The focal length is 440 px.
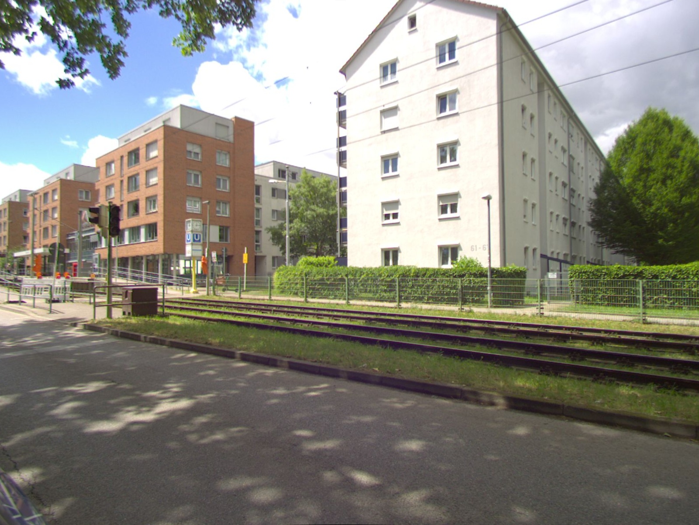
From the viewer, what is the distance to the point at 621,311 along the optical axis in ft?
43.8

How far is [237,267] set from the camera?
49.3 m

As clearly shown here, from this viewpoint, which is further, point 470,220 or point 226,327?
point 470,220

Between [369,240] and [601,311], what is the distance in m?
15.3

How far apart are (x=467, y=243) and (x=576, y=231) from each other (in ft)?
66.7

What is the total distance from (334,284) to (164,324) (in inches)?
434

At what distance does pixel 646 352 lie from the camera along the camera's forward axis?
25.7ft

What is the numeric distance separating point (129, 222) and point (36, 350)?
4508cm

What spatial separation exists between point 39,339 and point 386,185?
2016 cm

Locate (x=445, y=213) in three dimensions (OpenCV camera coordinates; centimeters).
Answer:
(536, -268, 2447)

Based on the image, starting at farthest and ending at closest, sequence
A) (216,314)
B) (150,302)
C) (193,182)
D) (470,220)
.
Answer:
(193,182)
(470,220)
(216,314)
(150,302)

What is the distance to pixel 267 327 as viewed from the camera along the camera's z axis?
11.1m

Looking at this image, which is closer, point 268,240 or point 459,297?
point 459,297

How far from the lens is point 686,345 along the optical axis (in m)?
8.11

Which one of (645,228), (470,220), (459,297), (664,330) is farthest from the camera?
(645,228)

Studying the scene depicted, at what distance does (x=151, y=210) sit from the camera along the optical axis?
4551 centimetres

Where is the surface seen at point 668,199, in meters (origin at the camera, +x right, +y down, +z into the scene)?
(21.80, -4.16, 30.12)

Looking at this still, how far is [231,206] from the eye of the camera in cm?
4932

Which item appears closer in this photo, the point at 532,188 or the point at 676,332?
the point at 676,332

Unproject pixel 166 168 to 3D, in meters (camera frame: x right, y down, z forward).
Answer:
(-18.50, -9.21, 43.63)

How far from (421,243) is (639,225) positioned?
59.8ft

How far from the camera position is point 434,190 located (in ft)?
79.9

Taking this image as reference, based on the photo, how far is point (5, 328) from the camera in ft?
35.4
